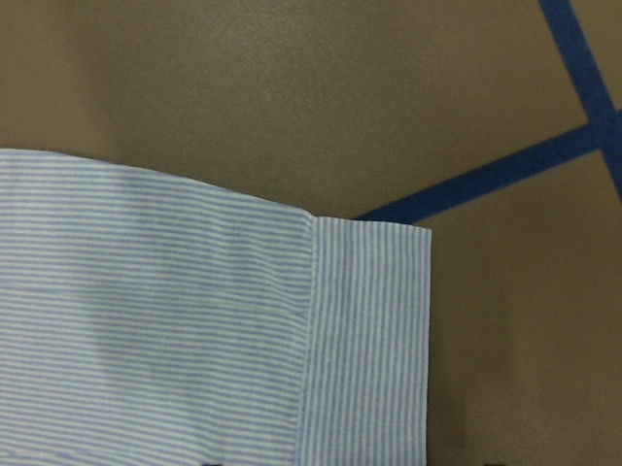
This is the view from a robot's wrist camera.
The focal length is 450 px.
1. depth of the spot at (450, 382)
16.5 cm.
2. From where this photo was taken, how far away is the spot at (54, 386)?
17.0 cm.
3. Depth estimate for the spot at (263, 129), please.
17.0 cm.
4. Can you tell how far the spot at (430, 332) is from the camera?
16.5 cm.
